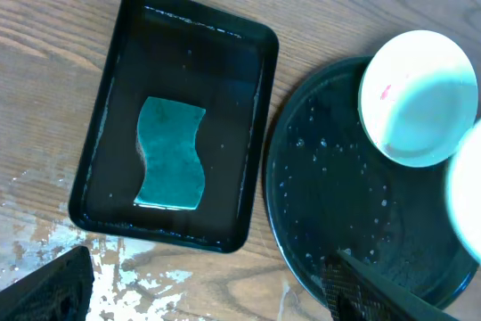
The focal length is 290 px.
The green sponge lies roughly 23 cm from the fingertips.
